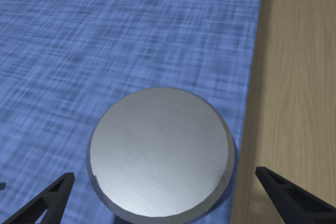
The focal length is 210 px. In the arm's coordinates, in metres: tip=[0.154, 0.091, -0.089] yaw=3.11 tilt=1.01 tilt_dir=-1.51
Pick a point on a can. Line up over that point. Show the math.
Can: at (160, 157)
Spot straight below the gripper: (167, 177)
Gap right in the image: about -0.002 m
Gap up in the image: about 0.010 m
Image right, in the arm's axes = (cos(yaw), sin(yaw)) = (cos(3.11), sin(3.11)) = (-1.000, 0.032)
Image up, in the arm's axes = (-sin(yaw), cos(yaw)) = (-0.032, -1.000)
Move = gap right * image right + gap up * image up = -0.002 * (-1.000, 0.032) + 0.010 * (-0.032, -1.000) = (0.002, -0.010) m
New position = tip + move = (0.154, 0.091) + (0.002, -0.010) = (0.156, 0.081) m
Distance to move = sqrt(0.002^2 + (-0.010)^2) = 0.010 m
Lined up before moving (within 0.02 m)? 0.010 < 0.02, so yes
